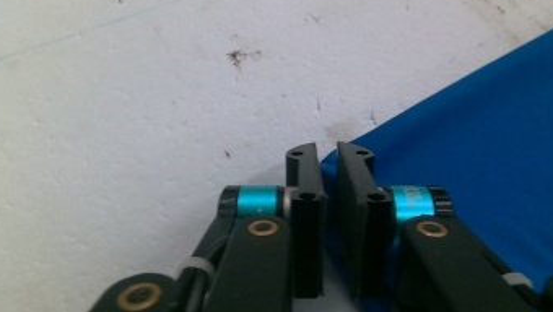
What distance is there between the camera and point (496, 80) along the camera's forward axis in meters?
0.141

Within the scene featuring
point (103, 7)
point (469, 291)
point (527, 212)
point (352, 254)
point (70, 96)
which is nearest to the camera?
point (469, 291)

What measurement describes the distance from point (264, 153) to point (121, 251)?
5.3cm

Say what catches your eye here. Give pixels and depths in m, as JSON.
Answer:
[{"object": "stained mat", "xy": [116, 98], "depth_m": 0.130}]

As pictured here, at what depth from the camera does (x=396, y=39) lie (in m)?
0.154

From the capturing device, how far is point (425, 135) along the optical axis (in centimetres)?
12.1

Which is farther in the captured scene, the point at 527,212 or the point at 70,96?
the point at 70,96

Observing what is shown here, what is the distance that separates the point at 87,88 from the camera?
0.131 meters

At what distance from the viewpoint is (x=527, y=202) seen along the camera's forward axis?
0.354 feet

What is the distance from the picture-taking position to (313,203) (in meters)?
0.078

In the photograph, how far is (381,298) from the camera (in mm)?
82

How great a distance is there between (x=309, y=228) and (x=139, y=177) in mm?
64

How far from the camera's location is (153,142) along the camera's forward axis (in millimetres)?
122

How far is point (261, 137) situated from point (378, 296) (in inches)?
2.60

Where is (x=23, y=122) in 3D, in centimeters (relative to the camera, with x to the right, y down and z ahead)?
(-8.5, -1.1, 12.3)

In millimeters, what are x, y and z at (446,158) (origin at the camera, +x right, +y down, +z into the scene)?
(58, 1, 116)

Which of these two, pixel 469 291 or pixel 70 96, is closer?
pixel 469 291

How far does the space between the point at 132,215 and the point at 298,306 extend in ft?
0.186
